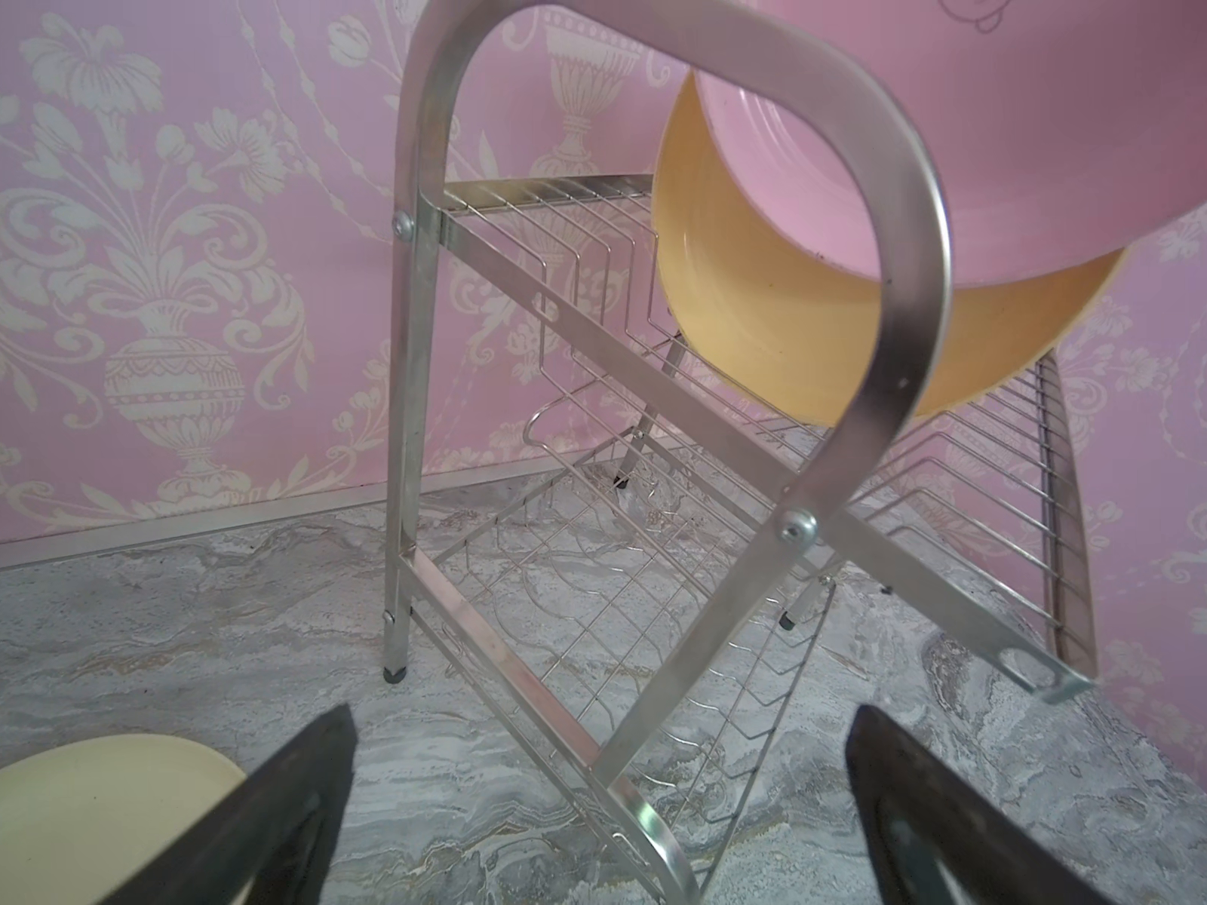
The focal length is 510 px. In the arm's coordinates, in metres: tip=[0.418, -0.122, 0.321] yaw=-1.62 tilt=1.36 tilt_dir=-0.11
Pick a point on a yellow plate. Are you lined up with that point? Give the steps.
Yellow plate: pixel (743, 314)
Going straight down, the gripper lands: below the picture
Offset right in the picture ≈ 0.077 m
Offset up in the picture ≈ 0.199 m
Picture right, in the arm's axes = (cos(yaw), sin(yaw)) = (cos(-1.62), sin(-1.62)) = (-0.049, -0.999)
Picture up, in the arm's axes = (-sin(yaw), cos(yaw)) = (0.999, -0.049)
Move = offset right × picture right + offset up × picture up = 0.077 × (-0.049, -0.999) + 0.199 × (0.999, -0.049) = (0.195, -0.087) m
Target = tip + move = (0.418, -0.122) + (0.195, -0.087) = (0.613, -0.209) m
Distance to move = √(0.195² + (-0.087)²) = 0.214 m
Lined up (within 0.02 m)? 0.214 ≥ 0.02, so no
